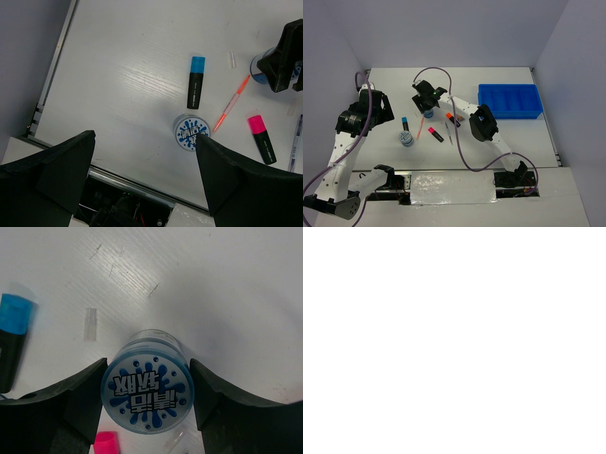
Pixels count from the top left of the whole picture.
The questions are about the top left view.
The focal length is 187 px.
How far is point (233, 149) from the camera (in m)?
0.393
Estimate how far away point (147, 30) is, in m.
0.383
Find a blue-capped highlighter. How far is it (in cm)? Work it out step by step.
Location: (196, 82)
Edges: (192, 108), (198, 57)
Apparent size = √((198 − 192)² + (108 − 57)²) = 51 px
True size ≈ 10.3 cm
Distance = focal length × true size ÷ apparent size = 187 × 10.3 ÷ 51 = 37.8 cm
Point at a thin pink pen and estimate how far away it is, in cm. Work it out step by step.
Location: (231, 103)
Edges: (212, 132), (249, 75)
Apparent size = √((249 − 212)² + (132 − 75)²) = 68 px
True size ≈ 14.0 cm
Distance = focal length × true size ÷ apparent size = 187 × 14.0 ÷ 68 = 38.5 cm
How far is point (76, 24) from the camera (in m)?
0.391
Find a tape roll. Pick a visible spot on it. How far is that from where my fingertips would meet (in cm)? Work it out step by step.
Where the fingertips would meet: at (143, 136), depth ≈ 14.9 cm
Tape roll: at (191, 132), depth ≈ 32.6 cm
Ahead = object depth − fingertip depth = 32.6 − 14.9 = 17.7 cm
Right of the fingertips ≈ 7.5 cm
Down from the fingertips ≈ 1.3 cm
Distance = √(ahead² + right² + down²) = √(17.7² + 7.5² + 1.3²) = 19.3 cm
